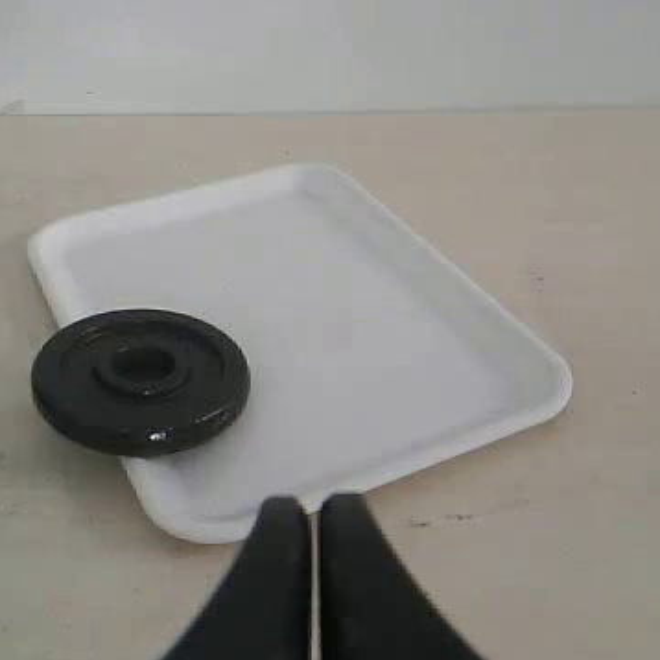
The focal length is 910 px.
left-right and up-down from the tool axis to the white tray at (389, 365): 37 millimeters right, then 103 millimeters down
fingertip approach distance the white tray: 294 millimeters
